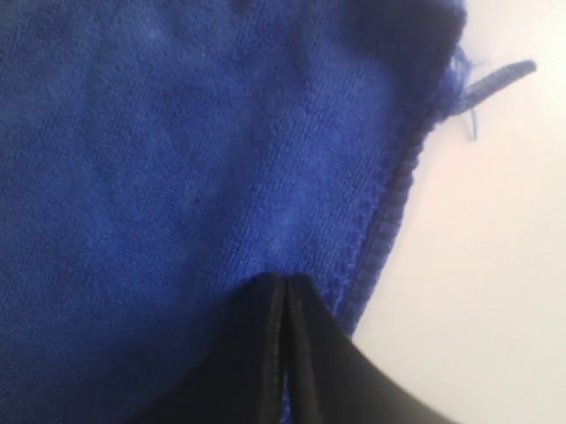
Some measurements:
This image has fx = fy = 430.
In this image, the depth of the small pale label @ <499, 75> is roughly 5 inches.
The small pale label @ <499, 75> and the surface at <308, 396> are 4 inches apart.
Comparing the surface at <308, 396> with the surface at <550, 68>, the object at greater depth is the surface at <550, 68>.
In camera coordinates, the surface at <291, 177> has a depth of 5 inches.
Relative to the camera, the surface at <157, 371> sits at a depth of 5 inches.
